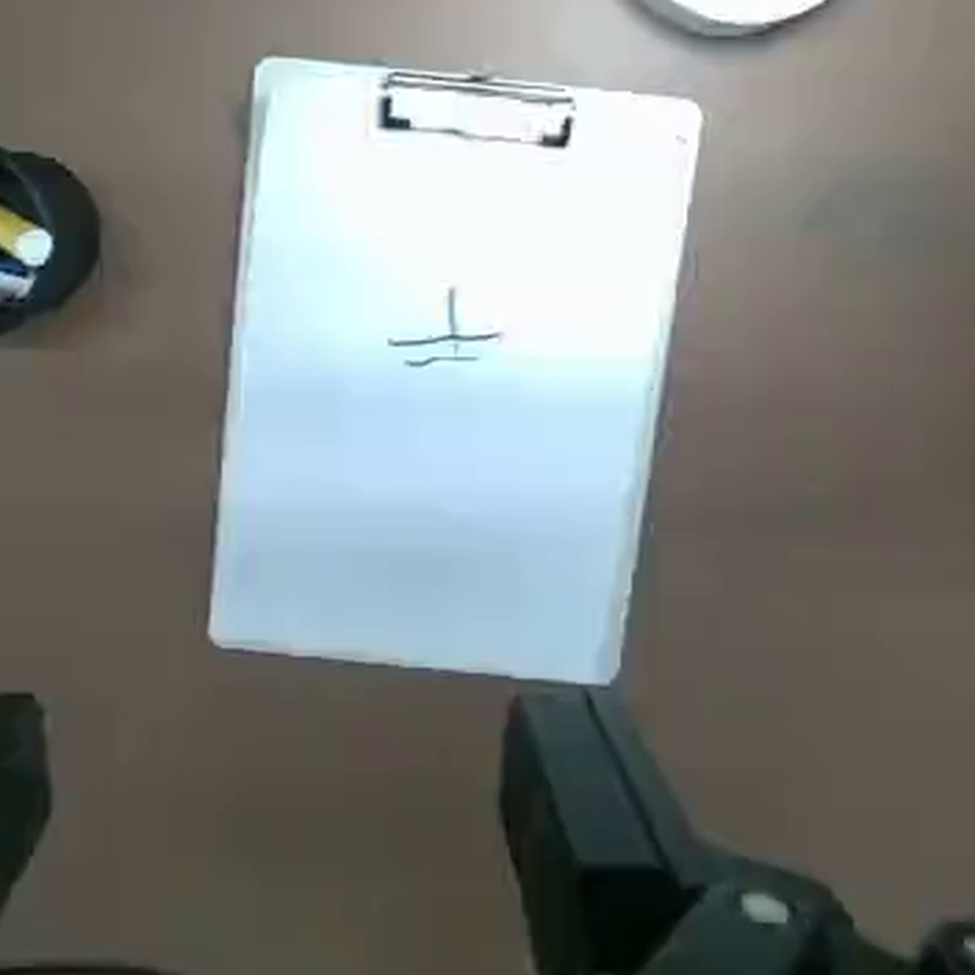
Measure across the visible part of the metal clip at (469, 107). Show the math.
True size ~ 9.4 cm
Edge pixels: (381, 98), (571, 118)
Size in pixels = sqrt((571 - 381)**2 + (118 - 98)**2) = 191 px
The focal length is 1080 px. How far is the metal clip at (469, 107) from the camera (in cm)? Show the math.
Depth = focal length * true size / size in pixels = 1080 * 9.4 / 191 = 53.2 cm
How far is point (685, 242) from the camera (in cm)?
54.0
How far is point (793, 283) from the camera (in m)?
0.54
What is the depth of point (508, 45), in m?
0.53
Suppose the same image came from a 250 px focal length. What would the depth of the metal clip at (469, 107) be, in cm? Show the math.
Depth = focal length * true size / size in pixels = 250 * 9.4 / 191 = 12.3 cm
